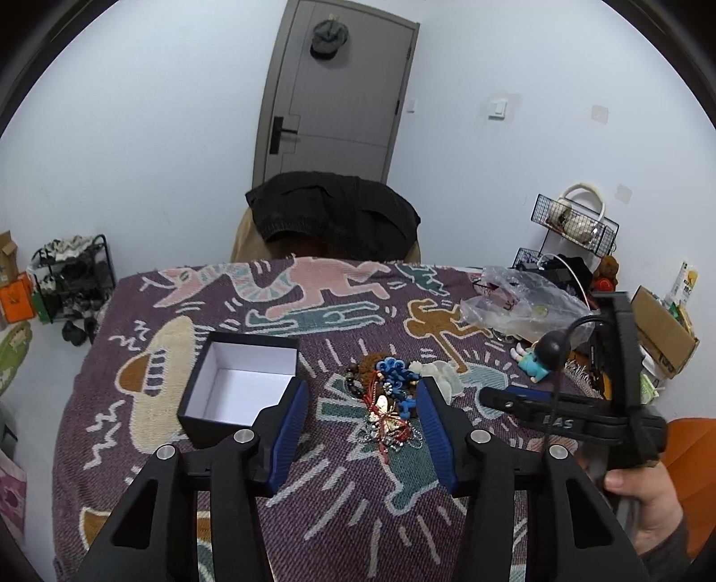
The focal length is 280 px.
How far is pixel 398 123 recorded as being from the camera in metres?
1.52

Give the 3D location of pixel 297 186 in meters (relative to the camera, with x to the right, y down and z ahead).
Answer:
(-0.166, -0.331, 0.662)

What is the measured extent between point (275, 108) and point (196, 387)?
1.60m

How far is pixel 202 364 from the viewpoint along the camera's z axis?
247 millimetres

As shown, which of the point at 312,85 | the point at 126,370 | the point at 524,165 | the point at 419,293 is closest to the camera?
the point at 126,370

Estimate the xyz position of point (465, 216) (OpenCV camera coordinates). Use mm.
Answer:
(488, -439, 1166)

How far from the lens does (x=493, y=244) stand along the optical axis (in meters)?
1.04

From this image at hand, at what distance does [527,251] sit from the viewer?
2.504ft

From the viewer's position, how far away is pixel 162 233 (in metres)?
1.33

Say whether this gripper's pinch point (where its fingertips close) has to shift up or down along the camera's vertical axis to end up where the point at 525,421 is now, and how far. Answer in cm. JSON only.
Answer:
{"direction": "down", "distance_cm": 4.4}

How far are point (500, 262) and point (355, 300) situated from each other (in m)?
0.81

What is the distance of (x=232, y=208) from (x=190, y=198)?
283 millimetres

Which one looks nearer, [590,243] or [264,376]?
[264,376]

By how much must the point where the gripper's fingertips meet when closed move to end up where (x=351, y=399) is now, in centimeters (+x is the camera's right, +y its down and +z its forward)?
(-0.9, 6.7, 17.8)

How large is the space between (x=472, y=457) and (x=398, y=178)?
1803 millimetres

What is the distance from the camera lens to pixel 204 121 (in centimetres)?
108.1

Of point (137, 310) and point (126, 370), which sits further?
point (137, 310)

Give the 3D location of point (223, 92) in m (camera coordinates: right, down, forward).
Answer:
(-0.759, -1.215, 1.027)

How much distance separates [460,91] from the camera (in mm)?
996

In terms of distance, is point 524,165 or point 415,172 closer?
point 524,165

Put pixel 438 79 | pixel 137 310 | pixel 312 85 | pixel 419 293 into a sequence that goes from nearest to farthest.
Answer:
pixel 137 310
pixel 419 293
pixel 438 79
pixel 312 85

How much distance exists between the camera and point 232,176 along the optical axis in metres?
1.36

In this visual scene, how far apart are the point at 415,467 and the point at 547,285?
0.44 m

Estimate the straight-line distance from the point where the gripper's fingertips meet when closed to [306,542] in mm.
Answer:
164

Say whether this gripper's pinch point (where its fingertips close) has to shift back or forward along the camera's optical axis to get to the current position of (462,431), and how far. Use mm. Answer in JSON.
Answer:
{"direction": "back", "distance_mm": 46}

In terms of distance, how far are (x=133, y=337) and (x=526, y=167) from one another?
124.3 cm

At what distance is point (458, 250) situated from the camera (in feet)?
4.08
